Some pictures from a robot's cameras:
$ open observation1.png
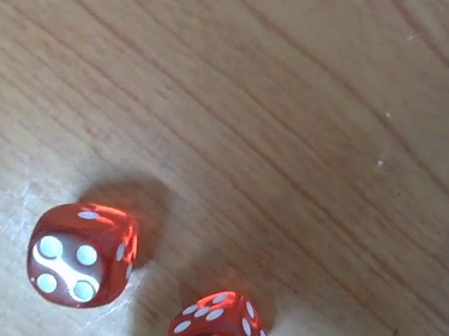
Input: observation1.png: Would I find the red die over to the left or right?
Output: left
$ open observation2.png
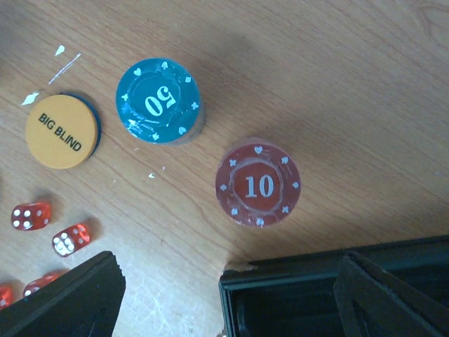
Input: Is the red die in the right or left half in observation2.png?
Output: left
